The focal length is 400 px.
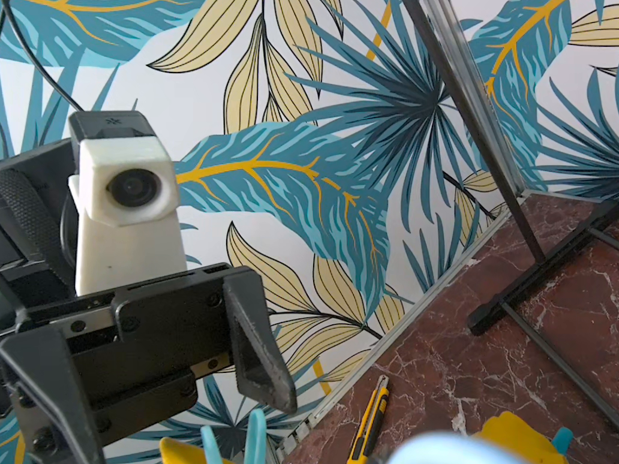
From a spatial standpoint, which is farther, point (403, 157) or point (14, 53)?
point (403, 157)

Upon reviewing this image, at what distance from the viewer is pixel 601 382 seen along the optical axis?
0.44 m

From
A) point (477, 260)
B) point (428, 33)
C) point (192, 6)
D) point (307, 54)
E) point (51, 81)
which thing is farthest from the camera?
point (477, 260)

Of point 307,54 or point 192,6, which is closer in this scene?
point 192,6

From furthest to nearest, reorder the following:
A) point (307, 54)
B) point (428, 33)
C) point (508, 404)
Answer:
point (307, 54), point (508, 404), point (428, 33)

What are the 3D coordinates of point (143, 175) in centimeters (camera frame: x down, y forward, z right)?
(-2.3, 20.5, -7.2)

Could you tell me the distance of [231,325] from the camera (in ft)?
0.81

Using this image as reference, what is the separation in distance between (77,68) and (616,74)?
2.466 feet

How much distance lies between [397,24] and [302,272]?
1.511 feet

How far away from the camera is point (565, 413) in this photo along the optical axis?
1.461ft

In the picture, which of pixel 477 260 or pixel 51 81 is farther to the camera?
pixel 477 260

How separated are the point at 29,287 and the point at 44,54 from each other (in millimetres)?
426

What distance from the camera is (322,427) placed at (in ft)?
2.34

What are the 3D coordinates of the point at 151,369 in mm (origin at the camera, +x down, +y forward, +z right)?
(69, 237, -81)

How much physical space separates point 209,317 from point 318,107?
0.54 m

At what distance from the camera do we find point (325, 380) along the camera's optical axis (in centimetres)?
83.4

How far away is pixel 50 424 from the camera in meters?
0.20

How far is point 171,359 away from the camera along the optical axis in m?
0.24

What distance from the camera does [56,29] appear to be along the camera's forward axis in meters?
0.60

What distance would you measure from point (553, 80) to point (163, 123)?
62.8 cm

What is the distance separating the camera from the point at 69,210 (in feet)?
0.87

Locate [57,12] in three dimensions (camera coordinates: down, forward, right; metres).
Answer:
(-0.257, 0.598, -0.305)

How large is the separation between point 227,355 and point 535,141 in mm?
739
